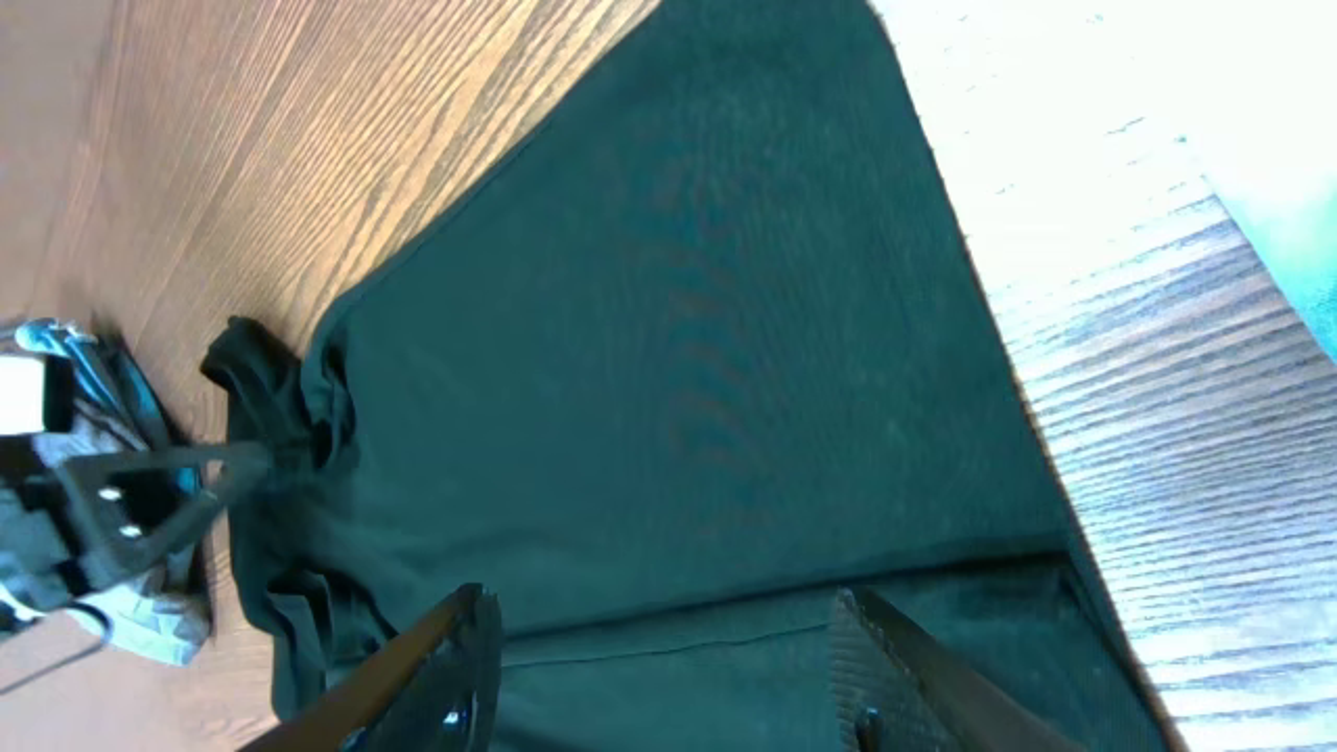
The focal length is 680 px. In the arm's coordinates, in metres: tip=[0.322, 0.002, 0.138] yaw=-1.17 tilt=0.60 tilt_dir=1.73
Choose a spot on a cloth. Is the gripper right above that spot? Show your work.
Cloth: pixel (652, 406)
Where the gripper would land: (924, 373)
Error right in the picture ≈ -0.105 m
Error up in the picture ≈ -0.033 m
Picture right, in the arm's axes = (cos(yaw), sin(yaw)) = (cos(-1.17), sin(-1.17)) = (0.390, -0.921)
Picture up, in the arm's axes = (-sin(yaw), cos(yaw)) = (0.921, 0.390)
Move = error right × picture right + error up × picture up = -0.105 × (0.390, -0.921) + (-0.033) × (0.921, 0.390) = (-0.071, 0.084) m
Goal = tip + move = (0.322, 0.002) + (-0.071, 0.084) = (0.251, 0.086) m
Distance to move = √((-0.071)² + 0.084²) = 0.110 m
Lined up (within 0.02 m)? 0.110 ≥ 0.02, so no
